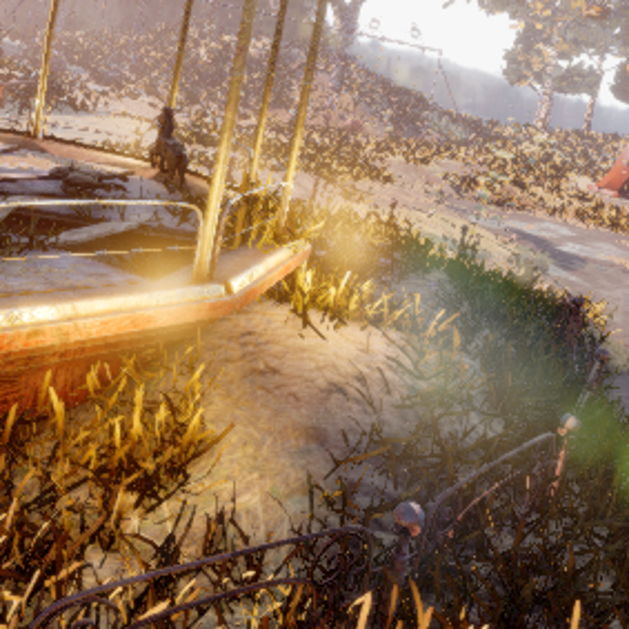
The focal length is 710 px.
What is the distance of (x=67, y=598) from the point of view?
11.0ft

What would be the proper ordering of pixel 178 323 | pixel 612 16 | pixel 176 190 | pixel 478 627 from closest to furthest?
pixel 478 627 → pixel 178 323 → pixel 176 190 → pixel 612 16

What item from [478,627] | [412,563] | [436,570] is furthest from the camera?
[412,563]

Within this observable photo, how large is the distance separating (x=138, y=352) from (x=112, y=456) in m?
1.13

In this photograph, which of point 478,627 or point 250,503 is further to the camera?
point 250,503

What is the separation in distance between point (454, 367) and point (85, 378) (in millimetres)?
3058

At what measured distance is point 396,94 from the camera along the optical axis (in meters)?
52.9

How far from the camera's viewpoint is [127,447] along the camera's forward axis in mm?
4948

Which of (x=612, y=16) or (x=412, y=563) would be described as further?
(x=612, y=16)

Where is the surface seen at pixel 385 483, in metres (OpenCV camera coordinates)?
(0.51, 1.06, 5.04)

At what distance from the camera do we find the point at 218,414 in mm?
5650

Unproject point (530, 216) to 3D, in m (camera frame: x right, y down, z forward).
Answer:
(7.94, -3.57, 25.20)

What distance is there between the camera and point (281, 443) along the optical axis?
18.0ft

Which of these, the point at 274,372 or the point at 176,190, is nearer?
the point at 274,372

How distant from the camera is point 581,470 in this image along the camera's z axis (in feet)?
20.2

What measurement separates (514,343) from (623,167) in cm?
3123

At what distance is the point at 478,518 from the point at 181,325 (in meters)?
2.54

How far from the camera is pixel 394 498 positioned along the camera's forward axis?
481cm

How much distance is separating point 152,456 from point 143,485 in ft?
1.51

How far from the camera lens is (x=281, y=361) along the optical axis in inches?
239

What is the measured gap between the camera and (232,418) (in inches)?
221

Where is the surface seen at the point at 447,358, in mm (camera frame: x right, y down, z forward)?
(1288, 387, 6856)

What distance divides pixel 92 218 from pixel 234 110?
280 cm
